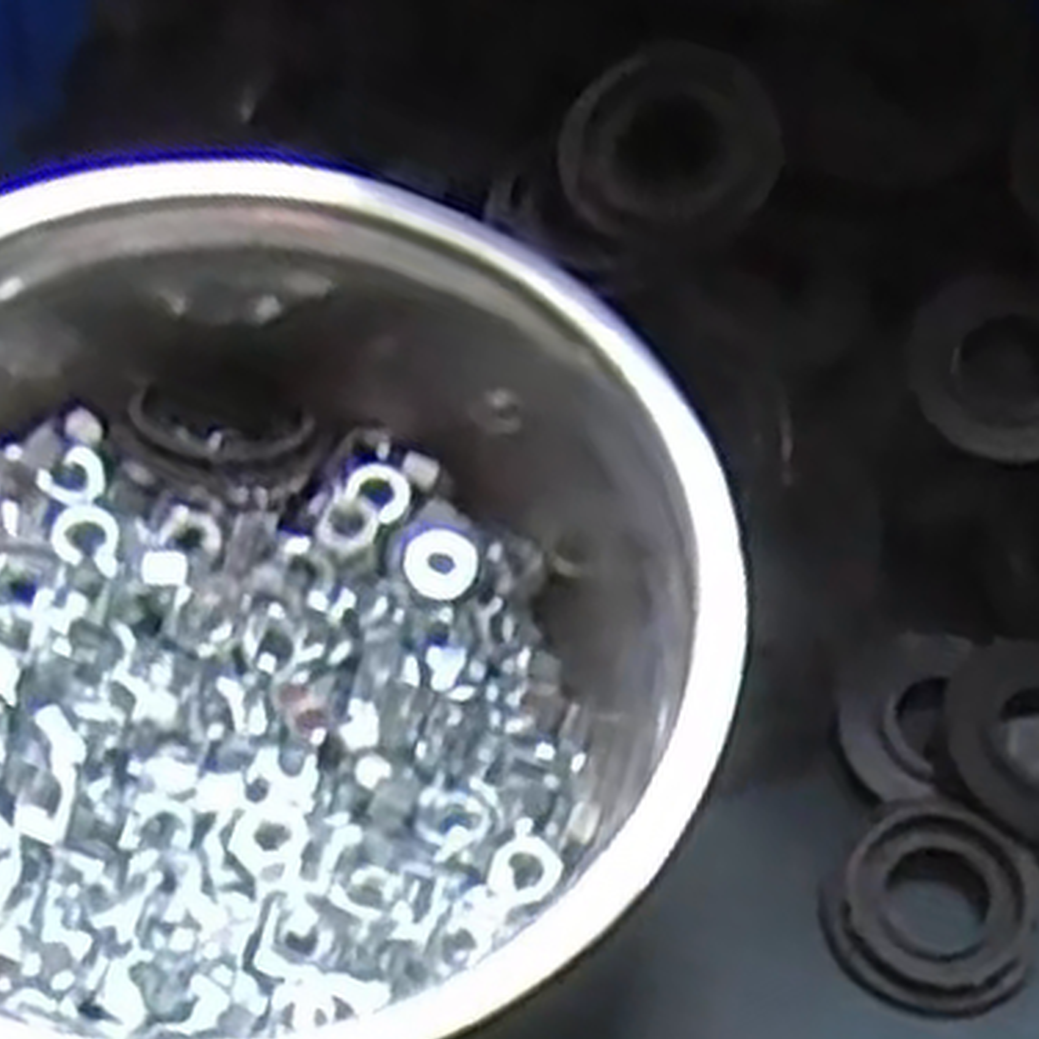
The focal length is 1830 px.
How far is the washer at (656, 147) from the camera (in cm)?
35.5
